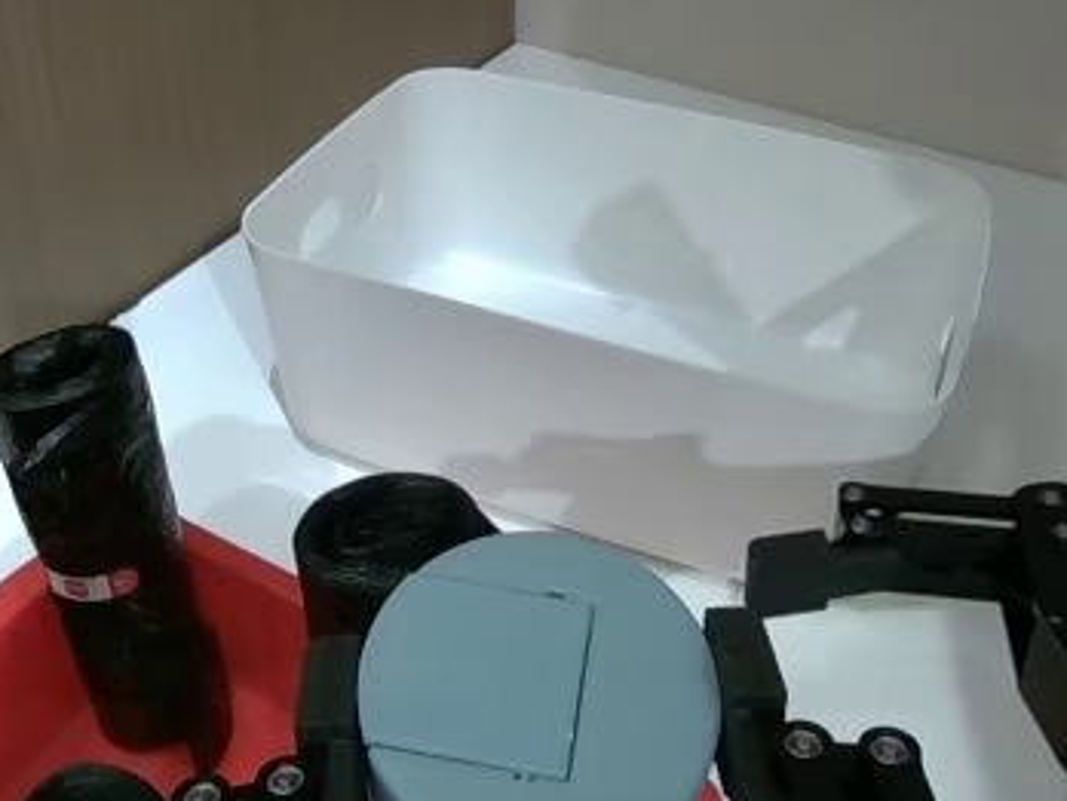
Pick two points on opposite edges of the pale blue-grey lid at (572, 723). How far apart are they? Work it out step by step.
Actual span ≈ 4.9 cm
Endpoints: (367, 749), (720, 705)
Apparent span = sqrt((720 - 367)^2 + (749 - 705)^2) = 356 px
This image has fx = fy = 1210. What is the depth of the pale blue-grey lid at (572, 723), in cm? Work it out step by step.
Distance from the camera = focal length * actual span / apparent span = 1210 * 4.9 / 356 = 16.7 cm
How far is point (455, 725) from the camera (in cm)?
16.5
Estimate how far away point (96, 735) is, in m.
0.438
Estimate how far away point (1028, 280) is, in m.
0.691
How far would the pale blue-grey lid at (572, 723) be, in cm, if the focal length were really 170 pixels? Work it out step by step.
Distance from the camera = focal length * actual span / apparent span = 170 * 4.9 / 356 = 2.3 cm
